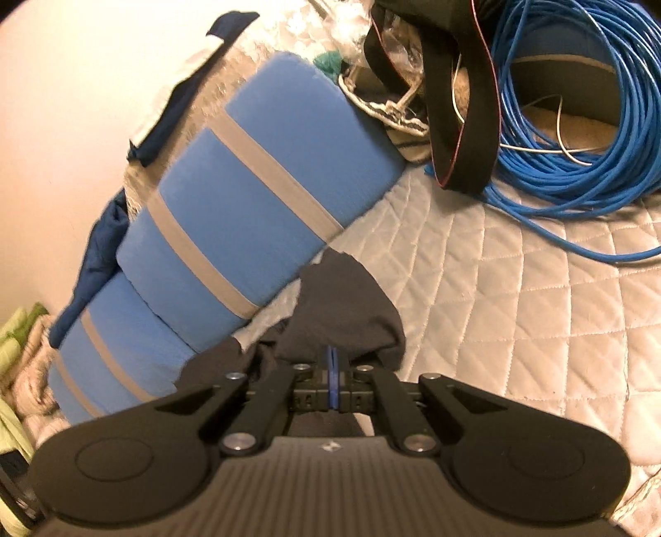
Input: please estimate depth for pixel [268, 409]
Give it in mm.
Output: 71
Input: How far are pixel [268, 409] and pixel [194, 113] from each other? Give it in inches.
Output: 26.7
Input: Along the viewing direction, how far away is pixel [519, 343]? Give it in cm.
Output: 19.6
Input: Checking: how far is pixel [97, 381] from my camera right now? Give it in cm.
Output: 59.3
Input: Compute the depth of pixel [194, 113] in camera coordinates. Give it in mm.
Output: 549
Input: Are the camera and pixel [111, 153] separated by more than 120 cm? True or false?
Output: false
